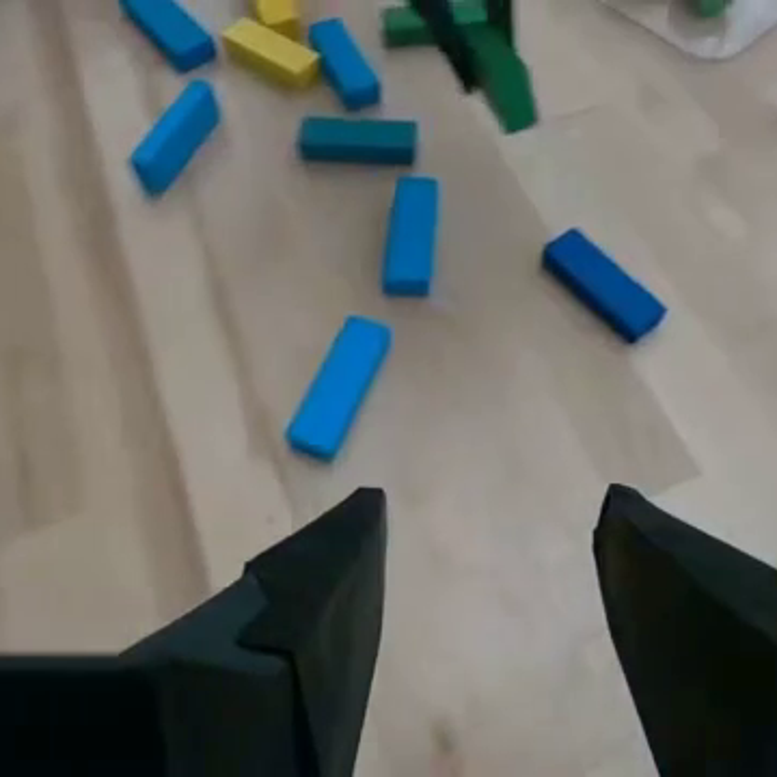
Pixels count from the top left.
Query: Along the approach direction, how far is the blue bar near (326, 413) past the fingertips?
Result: 22.2 cm
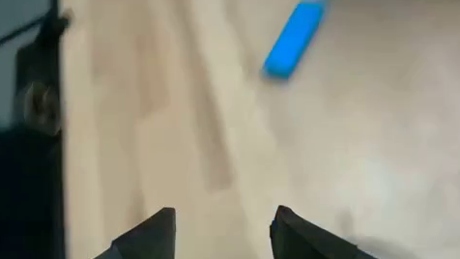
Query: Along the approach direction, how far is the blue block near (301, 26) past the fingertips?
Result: 21.4 cm
